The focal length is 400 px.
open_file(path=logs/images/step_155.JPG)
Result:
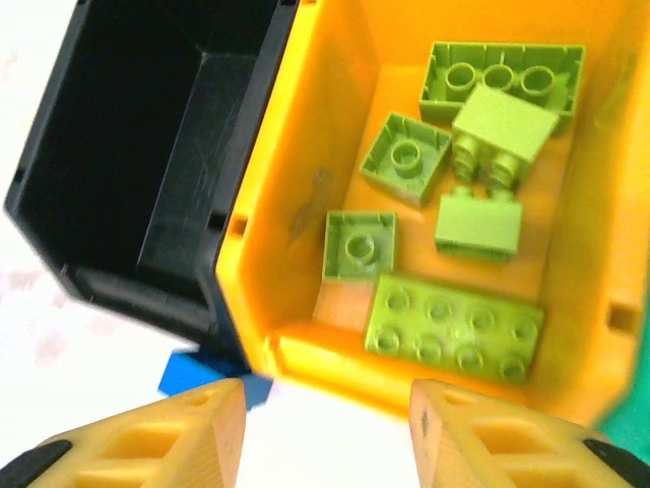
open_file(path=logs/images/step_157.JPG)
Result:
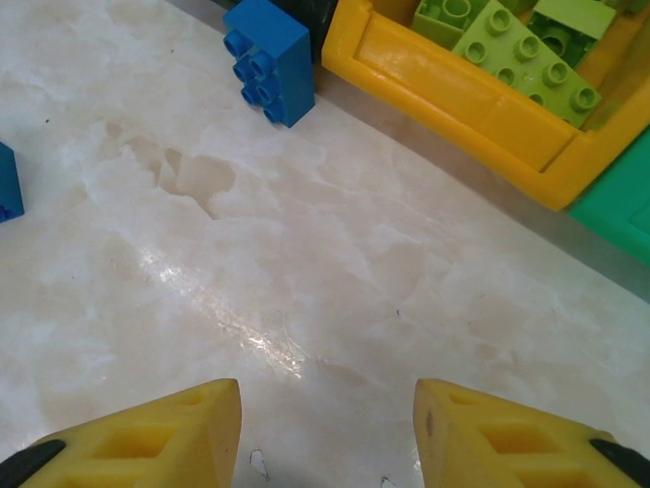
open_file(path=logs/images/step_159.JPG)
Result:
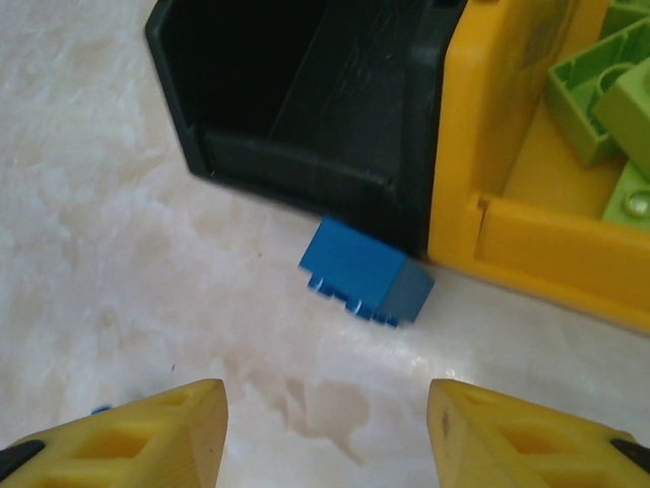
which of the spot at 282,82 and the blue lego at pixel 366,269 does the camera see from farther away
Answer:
The spot at 282,82.
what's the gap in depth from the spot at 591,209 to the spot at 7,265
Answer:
Approx. 6.1 inches.
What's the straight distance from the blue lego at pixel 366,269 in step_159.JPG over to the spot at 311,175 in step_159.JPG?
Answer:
Approx. 1.8 inches.
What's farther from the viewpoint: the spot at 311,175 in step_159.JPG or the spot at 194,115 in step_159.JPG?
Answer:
The spot at 194,115 in step_159.JPG.
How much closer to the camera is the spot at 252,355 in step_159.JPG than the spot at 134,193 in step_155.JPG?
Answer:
1.8 inches.
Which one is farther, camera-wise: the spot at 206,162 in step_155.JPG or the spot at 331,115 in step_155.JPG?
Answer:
The spot at 206,162 in step_155.JPG.
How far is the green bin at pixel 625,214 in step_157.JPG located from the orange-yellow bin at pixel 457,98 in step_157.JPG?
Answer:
Approx. 2.9 inches.
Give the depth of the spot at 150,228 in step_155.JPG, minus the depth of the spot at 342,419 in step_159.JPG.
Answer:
3.4 inches.
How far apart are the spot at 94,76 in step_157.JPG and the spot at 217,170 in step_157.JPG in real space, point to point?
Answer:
Approx. 3.6 inches.
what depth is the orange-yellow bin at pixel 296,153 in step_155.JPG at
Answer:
Approx. 5.9 inches.
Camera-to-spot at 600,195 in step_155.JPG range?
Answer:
Approx. 4.6 inches.
